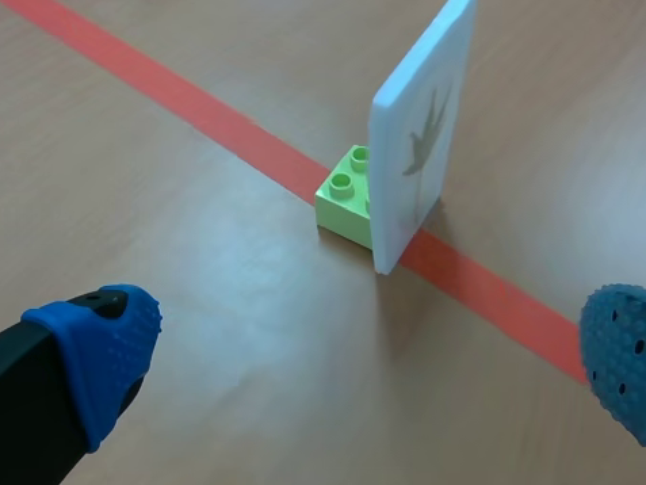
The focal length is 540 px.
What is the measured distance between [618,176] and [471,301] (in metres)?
0.092

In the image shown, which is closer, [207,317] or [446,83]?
[446,83]

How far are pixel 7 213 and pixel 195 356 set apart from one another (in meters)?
0.102

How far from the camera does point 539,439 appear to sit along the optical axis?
174 mm

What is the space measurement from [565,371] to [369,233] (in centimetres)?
8.6

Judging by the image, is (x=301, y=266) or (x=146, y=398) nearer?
(x=146, y=398)

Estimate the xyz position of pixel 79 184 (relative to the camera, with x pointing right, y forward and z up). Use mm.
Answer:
(-101, 224, 24)

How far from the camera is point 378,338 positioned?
191 millimetres

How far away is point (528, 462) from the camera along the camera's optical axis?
0.170 metres

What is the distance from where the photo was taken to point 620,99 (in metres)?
0.251

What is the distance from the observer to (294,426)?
0.575ft

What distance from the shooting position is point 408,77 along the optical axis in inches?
5.36

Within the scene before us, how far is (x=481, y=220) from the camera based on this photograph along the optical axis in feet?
0.713

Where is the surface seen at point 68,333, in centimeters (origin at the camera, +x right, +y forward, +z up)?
(-4.0, 8.4, -1.5)

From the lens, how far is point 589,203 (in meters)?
0.222

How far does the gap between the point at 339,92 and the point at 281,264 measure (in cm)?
9.3

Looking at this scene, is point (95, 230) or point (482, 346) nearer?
point (482, 346)

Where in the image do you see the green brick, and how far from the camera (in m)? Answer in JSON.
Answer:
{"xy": [348, 194], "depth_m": 0.197}
